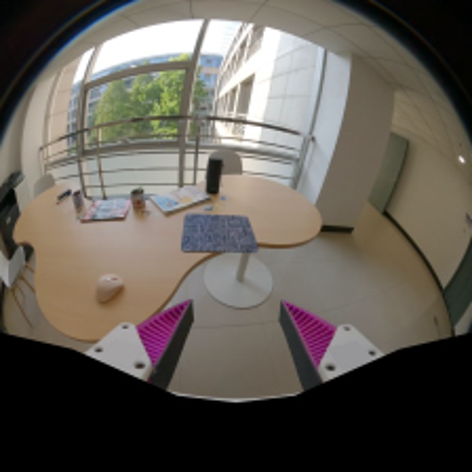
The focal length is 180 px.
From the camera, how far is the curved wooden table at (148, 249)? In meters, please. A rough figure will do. 0.64 meters
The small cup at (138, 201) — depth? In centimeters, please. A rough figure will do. 81 centimeters
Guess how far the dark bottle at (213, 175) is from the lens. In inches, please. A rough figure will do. 39 inches
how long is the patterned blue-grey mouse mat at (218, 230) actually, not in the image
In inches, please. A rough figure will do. 12 inches
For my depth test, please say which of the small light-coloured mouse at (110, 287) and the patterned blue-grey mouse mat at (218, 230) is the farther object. The patterned blue-grey mouse mat
